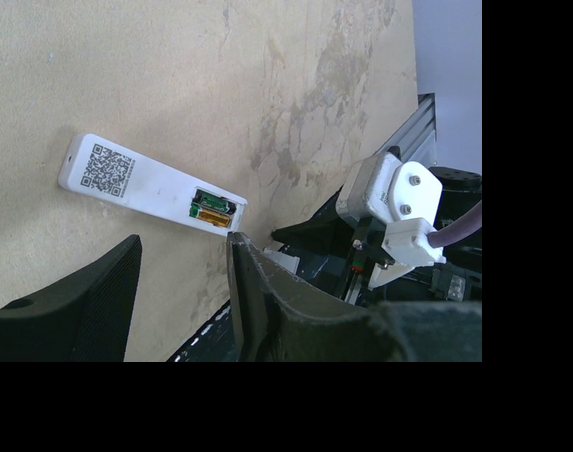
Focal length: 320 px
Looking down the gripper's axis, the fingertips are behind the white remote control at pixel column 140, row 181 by 6 centimeters.
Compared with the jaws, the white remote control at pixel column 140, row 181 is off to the left.
